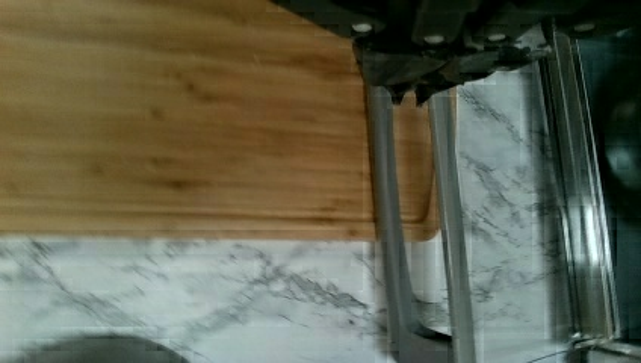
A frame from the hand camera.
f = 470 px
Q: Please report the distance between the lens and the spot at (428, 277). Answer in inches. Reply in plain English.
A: The z-distance from the camera to the spot at (428, 277) is 15.3 in.
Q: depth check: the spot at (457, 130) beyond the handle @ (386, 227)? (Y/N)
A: Y
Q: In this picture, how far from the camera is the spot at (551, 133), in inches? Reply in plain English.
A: From the lens, the spot at (551, 133) is about 16.8 in away.
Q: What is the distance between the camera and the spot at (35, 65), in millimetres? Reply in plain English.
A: In this image, the depth of the spot at (35, 65) is roughly 302 mm.
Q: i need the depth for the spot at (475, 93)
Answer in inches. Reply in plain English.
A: In camera coordinates, the spot at (475, 93) has a depth of 17.2 in.
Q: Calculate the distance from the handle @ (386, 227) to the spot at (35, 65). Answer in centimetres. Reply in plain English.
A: distance from the handle @ (386, 227) to the spot at (35, 65) is roughly 26.0 cm
